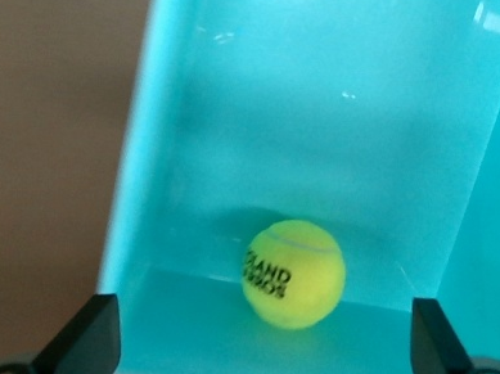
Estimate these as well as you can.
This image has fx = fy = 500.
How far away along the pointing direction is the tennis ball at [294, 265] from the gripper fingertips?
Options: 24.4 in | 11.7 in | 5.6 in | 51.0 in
5.6 in

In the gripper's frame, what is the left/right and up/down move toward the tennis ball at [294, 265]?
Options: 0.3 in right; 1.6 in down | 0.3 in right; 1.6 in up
0.3 in right; 1.6 in down

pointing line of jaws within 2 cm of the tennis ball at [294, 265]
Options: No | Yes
No

